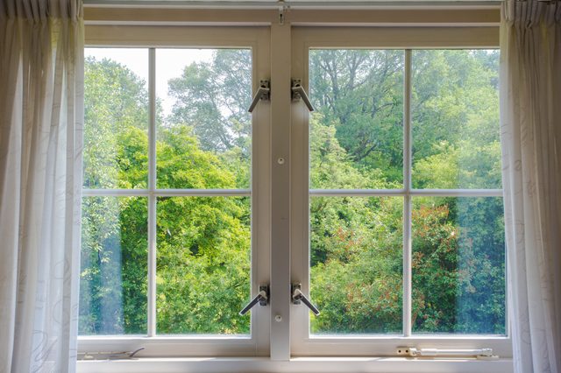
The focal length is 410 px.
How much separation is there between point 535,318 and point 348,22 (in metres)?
1.08

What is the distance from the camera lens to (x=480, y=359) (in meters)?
1.38

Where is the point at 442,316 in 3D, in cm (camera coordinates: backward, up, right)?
(-142, -45, 56)

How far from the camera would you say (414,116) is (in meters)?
1.41

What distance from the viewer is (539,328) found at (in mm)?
1210

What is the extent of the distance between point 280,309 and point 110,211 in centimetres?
66

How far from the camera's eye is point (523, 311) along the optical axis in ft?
4.04

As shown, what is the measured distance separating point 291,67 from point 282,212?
490 millimetres

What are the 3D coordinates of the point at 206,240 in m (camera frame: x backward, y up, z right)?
(-1.40, -0.18, -0.25)

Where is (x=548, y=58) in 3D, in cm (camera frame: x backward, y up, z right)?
(-125, 39, 82)

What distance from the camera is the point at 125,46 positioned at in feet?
4.54

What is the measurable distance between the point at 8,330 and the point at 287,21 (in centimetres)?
126

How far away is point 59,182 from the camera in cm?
124

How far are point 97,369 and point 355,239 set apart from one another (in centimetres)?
96

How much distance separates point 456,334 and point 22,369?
54.0 inches

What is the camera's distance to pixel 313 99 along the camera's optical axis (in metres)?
1.40

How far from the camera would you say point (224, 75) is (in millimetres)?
1398

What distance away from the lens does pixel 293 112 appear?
1.39m
